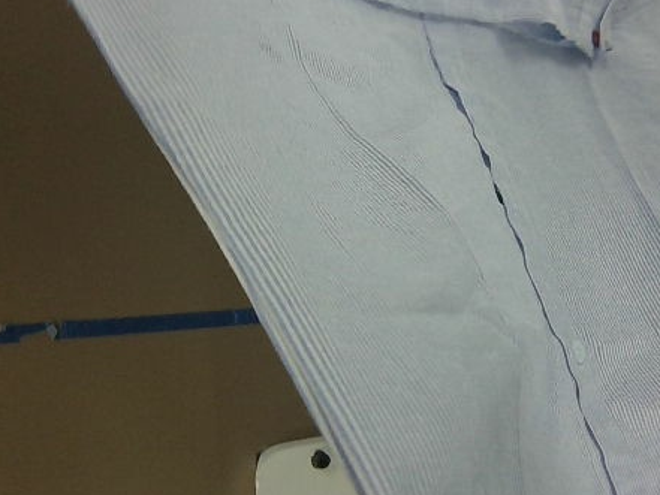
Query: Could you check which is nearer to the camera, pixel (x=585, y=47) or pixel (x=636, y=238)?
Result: pixel (x=636, y=238)
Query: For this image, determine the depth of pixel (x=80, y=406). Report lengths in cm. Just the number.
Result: 39.2
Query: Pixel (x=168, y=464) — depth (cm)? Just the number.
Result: 40.8
